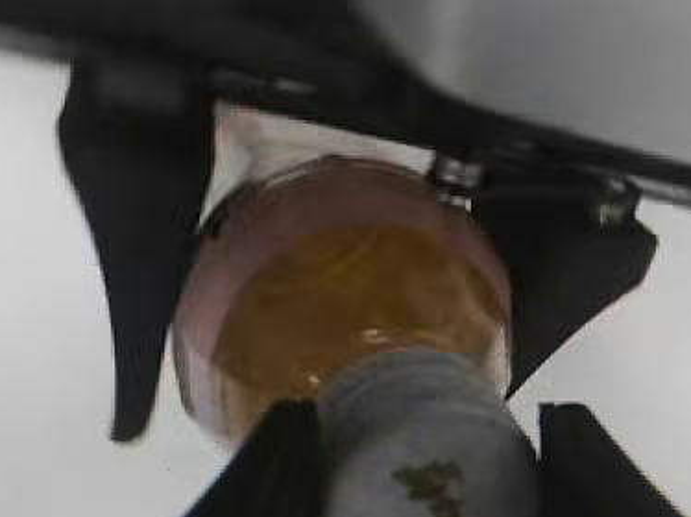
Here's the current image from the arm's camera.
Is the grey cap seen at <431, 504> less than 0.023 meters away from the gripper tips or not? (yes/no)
yes
